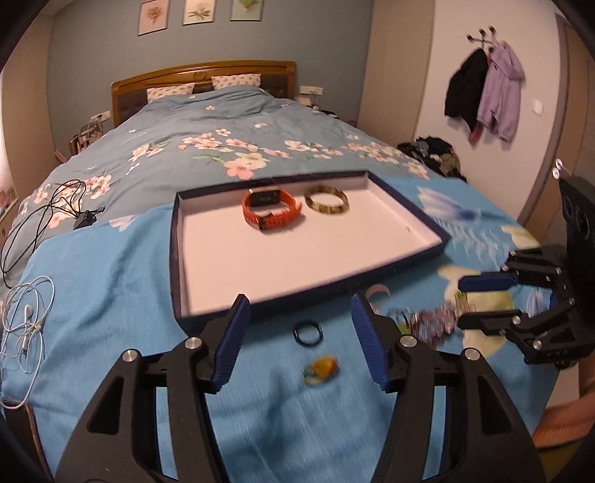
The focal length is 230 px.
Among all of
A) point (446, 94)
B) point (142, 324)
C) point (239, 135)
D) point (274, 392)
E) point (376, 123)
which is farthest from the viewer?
point (376, 123)

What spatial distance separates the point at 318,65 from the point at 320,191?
2.34 meters

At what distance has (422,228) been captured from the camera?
11.05 inches

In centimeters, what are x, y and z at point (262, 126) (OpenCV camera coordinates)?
(-18.7, -56.6, 103.6)

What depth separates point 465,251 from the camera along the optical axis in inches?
10.55

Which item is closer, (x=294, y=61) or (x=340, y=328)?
(x=340, y=328)

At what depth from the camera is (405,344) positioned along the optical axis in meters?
0.07

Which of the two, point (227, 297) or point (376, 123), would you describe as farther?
point (376, 123)

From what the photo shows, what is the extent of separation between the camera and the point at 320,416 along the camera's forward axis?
11.8 centimetres

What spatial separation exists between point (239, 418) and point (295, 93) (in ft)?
8.29

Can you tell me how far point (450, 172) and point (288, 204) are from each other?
1617 mm

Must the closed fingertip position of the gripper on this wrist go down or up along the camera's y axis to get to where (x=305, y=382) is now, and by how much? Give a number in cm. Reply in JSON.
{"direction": "down", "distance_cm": 6.5}

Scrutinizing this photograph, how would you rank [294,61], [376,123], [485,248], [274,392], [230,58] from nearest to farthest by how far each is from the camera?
1. [274,392]
2. [485,248]
3. [230,58]
4. [294,61]
5. [376,123]

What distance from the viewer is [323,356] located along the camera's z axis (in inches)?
6.11

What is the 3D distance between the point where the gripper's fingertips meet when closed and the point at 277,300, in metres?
0.04

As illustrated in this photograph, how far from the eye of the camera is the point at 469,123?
109.3 centimetres

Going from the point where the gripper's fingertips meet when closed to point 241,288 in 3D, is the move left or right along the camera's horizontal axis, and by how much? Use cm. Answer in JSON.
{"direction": "left", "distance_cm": 5.2}

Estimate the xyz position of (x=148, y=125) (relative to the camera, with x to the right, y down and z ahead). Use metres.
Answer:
(-0.909, -0.684, 1.029)

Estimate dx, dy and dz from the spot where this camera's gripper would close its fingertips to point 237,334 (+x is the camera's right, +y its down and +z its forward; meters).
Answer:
(-0.028, 0.008, -0.036)

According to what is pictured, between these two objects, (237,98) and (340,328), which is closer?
(340,328)

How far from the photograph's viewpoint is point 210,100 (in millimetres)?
1449

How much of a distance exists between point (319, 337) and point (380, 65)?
8.781 feet

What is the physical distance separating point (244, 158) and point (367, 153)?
508mm

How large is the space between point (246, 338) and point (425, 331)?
0.15 m

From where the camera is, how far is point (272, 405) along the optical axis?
122mm

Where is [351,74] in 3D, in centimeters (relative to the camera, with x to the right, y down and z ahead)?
(58.5, -186.9, 204.6)

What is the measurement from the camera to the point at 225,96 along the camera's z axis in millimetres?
1494
